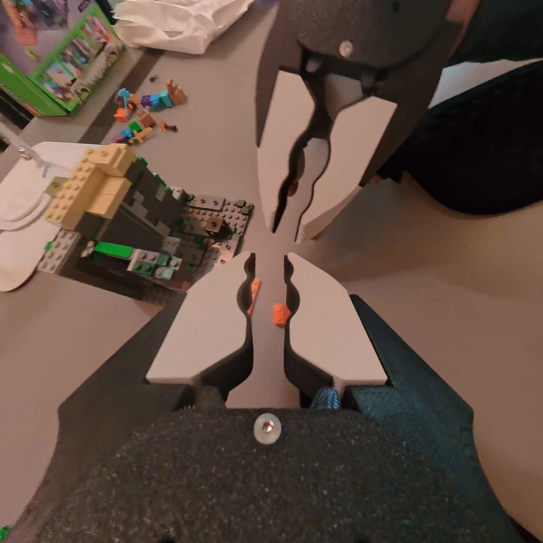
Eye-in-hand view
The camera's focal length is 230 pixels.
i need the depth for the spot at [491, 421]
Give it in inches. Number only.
5.8
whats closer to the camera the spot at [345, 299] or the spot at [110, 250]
spot at [345, 299]
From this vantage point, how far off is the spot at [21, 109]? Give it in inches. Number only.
41.9
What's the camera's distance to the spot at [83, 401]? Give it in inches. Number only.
2.2
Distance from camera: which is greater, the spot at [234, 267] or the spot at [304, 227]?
spot at [304, 227]
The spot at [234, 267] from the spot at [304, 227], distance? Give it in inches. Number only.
2.6
